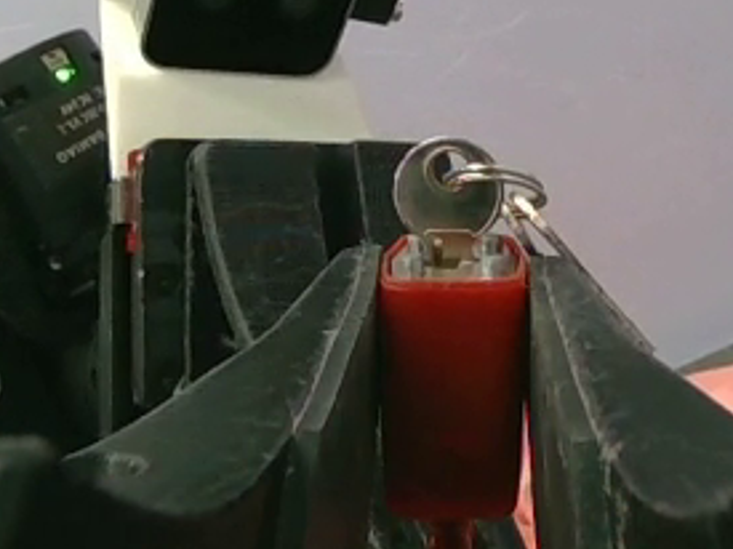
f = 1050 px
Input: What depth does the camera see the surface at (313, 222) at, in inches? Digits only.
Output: 7.7
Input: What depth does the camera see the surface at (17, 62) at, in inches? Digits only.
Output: 10.5
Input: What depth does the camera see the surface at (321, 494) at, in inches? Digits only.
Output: 3.6
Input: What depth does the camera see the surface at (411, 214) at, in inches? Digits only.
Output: 5.6
